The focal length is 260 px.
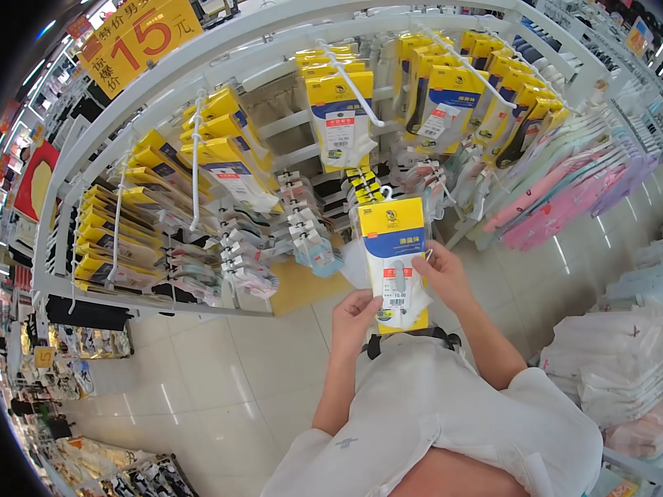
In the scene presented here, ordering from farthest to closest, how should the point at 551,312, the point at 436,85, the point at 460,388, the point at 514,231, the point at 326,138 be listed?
the point at 551,312 → the point at 514,231 → the point at 326,138 → the point at 436,85 → the point at 460,388

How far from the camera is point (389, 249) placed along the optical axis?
370 mm

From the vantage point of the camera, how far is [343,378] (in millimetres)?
396

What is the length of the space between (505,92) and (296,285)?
1.517 m

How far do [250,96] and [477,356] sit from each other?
0.681m

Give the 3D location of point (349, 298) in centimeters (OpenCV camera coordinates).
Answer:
(2.9, 8.3, 41.4)

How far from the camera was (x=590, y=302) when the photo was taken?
4.425 ft

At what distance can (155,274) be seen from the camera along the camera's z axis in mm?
529

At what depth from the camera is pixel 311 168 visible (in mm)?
785

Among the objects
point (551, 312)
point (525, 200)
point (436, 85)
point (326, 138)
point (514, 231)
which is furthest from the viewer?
point (551, 312)

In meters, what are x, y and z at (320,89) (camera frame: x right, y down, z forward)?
(-0.022, -0.220, 0.303)

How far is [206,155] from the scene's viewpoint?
318mm

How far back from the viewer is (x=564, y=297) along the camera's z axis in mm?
1287

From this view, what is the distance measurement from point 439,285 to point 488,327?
11.2 centimetres

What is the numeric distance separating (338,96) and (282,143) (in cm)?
34.3

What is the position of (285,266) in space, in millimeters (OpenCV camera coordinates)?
(-306, 119, 1675)

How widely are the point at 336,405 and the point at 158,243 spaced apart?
0.570 m

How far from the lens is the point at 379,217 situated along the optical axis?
0.352 metres

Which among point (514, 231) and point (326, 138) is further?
point (514, 231)

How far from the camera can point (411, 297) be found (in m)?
0.396

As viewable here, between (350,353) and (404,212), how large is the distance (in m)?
0.238

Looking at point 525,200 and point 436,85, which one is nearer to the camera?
point 436,85

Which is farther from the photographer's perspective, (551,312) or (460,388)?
(551,312)
